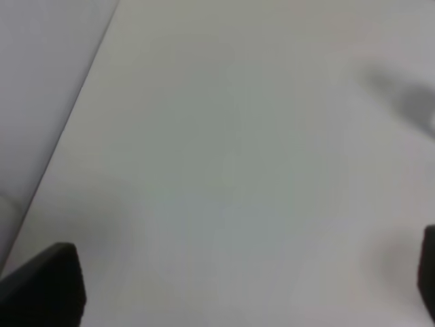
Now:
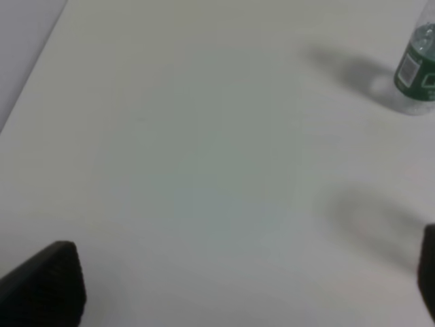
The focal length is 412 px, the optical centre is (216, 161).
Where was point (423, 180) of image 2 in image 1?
out of view
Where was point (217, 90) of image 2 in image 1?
[256, 127]
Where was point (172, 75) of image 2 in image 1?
[211, 106]
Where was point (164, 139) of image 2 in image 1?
[200, 182]
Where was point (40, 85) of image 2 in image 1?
[78, 113]
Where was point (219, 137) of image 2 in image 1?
[256, 184]
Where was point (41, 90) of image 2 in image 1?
[79, 119]
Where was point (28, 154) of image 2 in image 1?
[68, 194]
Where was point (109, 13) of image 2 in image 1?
[147, 28]
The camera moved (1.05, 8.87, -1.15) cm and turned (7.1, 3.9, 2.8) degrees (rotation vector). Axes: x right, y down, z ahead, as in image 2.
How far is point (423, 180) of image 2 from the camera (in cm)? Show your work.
Match in image 1: out of view, so can't triangulate
Depth by eye ≈ 35.9 cm
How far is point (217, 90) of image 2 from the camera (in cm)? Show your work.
Match in image 1: (256, 127)
Lens distortion: small
With the camera's turn undone = (256, 127) rotated by (-7.1, -3.9, -2.8) degrees = (227, 177)
Parallax in y = 177 - 90 = 87 px
Pixels from centre = 177 - 161 = 16 px
Depth = (focal length * move down - pixels from centre * move ahead) / parallax = (412 * 8.87 - 16 * (-1.15)) / 87 = (3654.44 - (-18.4)) / 87 = 3672.84 / 87 = 42.2 cm
